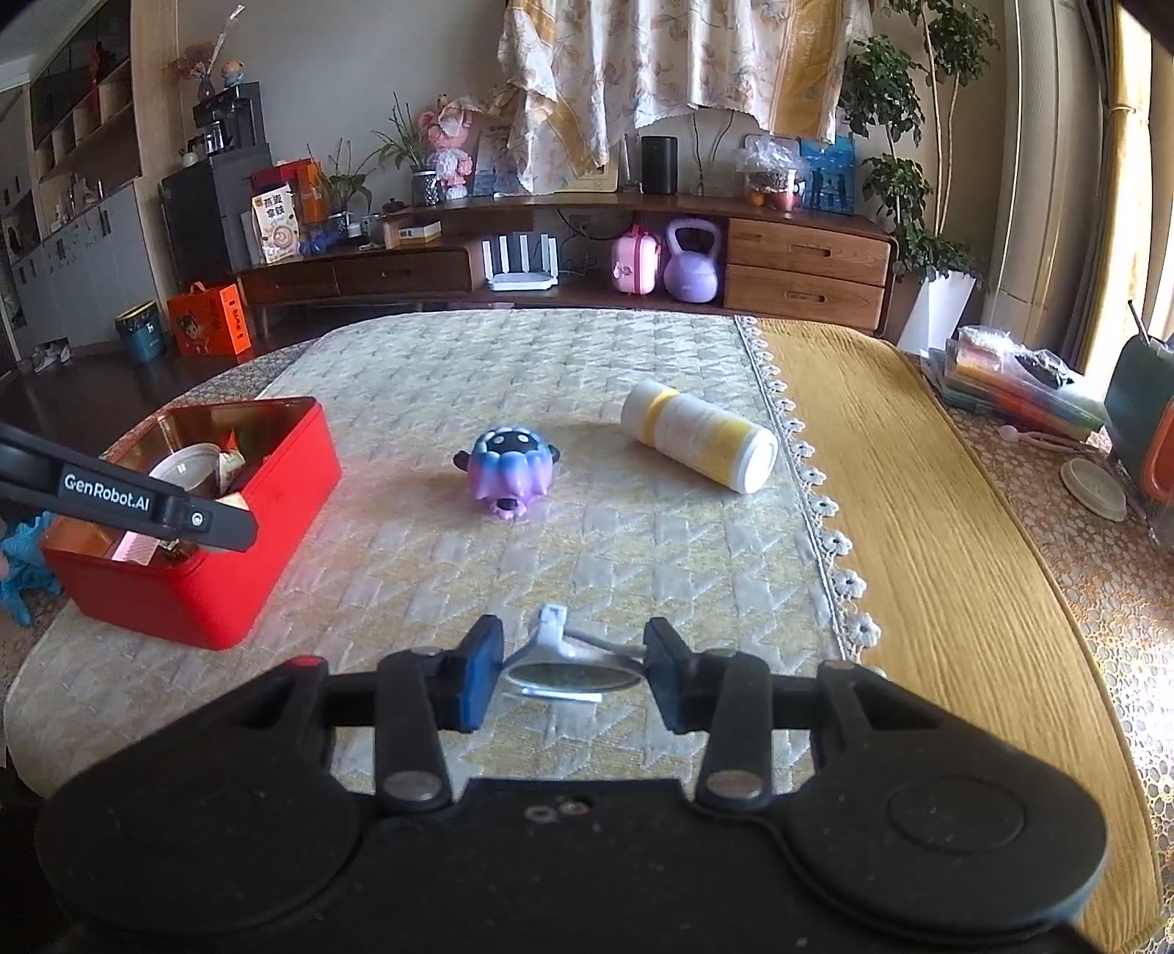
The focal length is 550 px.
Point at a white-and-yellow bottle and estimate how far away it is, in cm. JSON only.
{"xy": [701, 435], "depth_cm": 33.9}
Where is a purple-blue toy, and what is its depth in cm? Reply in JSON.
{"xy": [508, 467], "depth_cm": 31.4}
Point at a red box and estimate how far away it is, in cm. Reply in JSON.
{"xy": [213, 580], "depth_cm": 23.9}
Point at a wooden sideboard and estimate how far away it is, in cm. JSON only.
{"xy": [588, 257], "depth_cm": 186.8}
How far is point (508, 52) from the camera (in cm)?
132.2
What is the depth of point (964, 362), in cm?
44.1
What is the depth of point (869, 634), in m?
0.25
